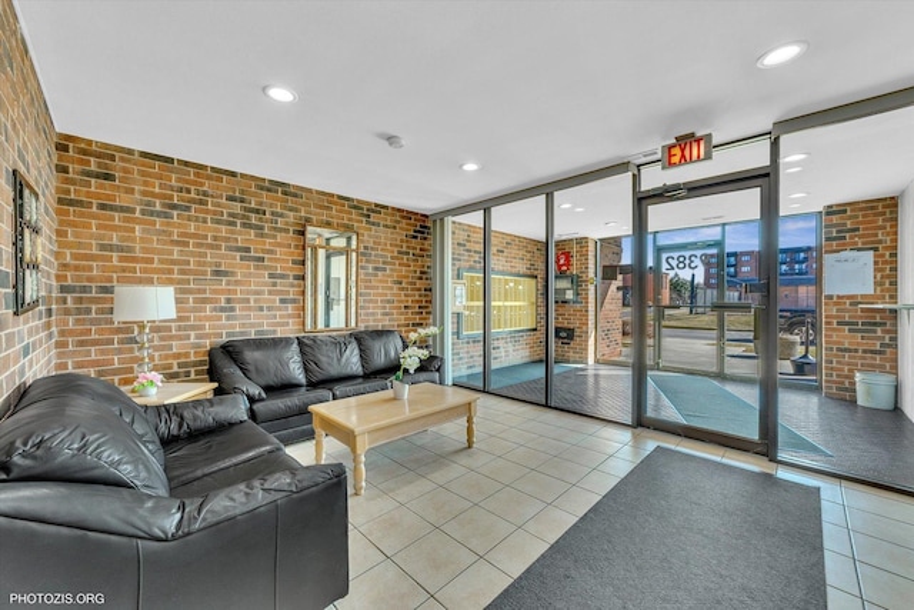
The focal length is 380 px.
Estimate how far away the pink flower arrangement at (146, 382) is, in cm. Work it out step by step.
Endpoints: (132, 385), (163, 379)
Real size ~ 22.5 cm
Size in pixels = sqrt((163 - 132)**2 + (385 - 379)**2) = 32 px
Distance from the camera = focal length * real size / size in pixels = 380 * 22.5 / 32 = 267.2 cm
